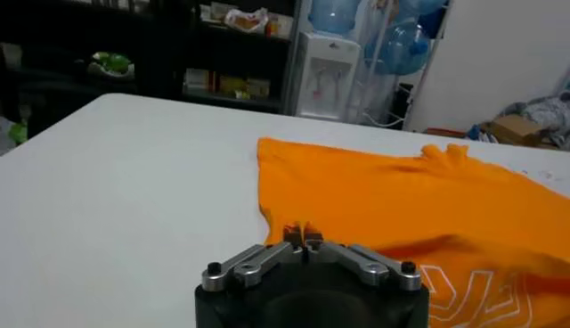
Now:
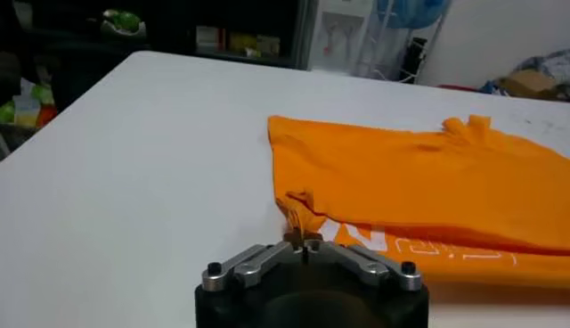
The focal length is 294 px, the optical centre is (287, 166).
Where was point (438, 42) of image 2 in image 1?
[424, 87]
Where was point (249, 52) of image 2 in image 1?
[239, 94]
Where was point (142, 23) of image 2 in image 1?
[131, 65]
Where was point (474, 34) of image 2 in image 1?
[458, 80]
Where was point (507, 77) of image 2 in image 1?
[492, 122]
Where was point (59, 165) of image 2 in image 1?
out of view
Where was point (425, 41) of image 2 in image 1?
[411, 86]
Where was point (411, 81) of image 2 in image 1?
[400, 124]
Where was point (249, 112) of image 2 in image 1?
[221, 162]
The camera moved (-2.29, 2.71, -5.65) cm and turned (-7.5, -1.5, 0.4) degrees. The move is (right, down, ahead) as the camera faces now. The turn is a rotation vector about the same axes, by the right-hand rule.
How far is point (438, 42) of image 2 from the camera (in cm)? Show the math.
Match in image 1: (424, 87)
Lens distortion: small
With the camera's turn undone = (424, 87) rotated by (7.5, 1.5, -0.4) degrees = (439, 42)
Shift in x = 439 − 438 = 1 px, too small to triangulate
Estimated depth ≈ 206.3 cm
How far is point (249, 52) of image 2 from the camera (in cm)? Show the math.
Match in image 1: (239, 94)
Lens distortion: small
With the camera's turn undone = (239, 94) rotated by (7.5, 1.5, -0.4) degrees = (244, 52)
Shift in x = 244 − 249 = -5 px, too small to triangulate
Estimated depth ≈ 173.4 cm
